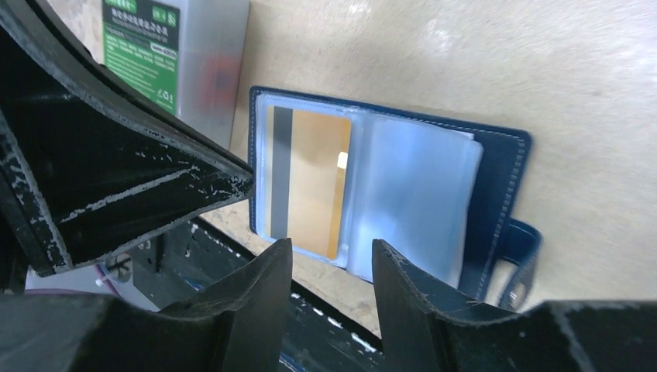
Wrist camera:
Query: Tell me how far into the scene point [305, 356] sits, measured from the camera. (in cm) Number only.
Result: 25.2
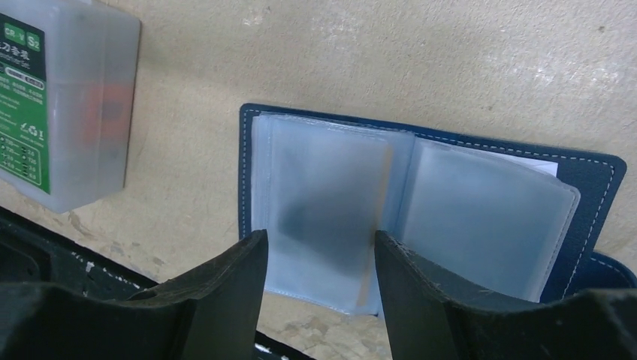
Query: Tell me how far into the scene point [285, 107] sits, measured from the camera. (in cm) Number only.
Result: 15.7
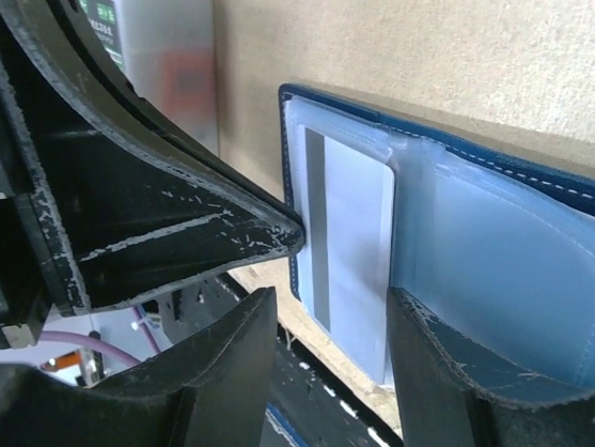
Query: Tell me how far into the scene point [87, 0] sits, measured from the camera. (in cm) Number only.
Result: 21.8
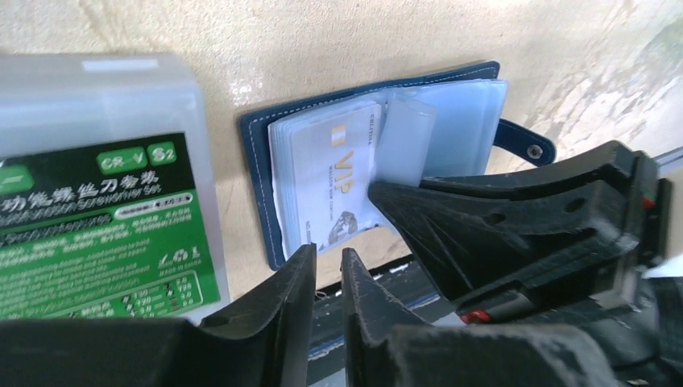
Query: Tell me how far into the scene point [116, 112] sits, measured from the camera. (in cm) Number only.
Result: 9.2
